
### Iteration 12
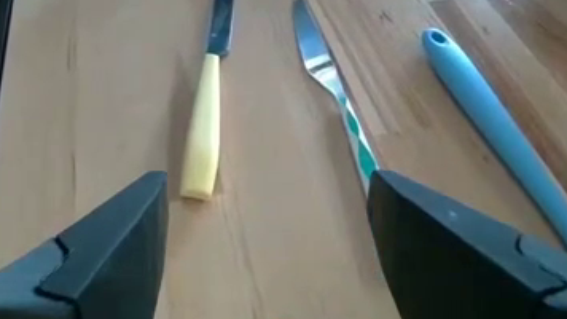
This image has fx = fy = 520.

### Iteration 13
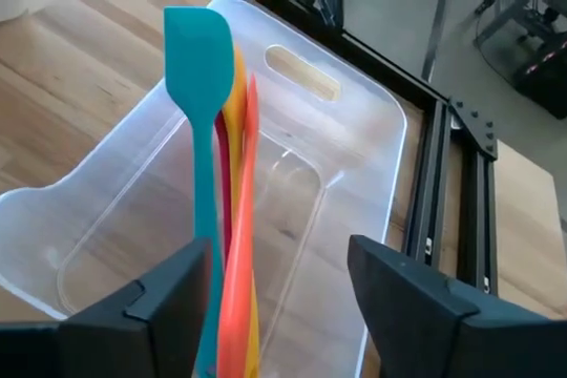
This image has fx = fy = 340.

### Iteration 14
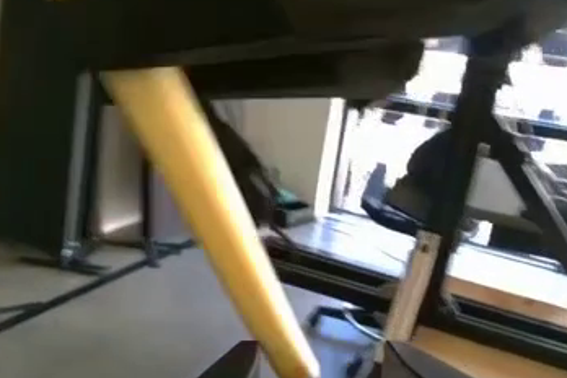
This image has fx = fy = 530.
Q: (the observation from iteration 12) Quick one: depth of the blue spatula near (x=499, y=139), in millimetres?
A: 295 mm
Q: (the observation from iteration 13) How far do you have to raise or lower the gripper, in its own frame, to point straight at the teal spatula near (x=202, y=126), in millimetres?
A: up: 23 mm
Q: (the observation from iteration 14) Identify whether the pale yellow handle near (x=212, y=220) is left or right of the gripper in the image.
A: left
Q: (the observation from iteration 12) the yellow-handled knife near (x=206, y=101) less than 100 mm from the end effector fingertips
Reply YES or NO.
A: NO
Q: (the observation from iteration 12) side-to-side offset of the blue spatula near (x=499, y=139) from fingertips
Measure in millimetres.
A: right: 144 mm
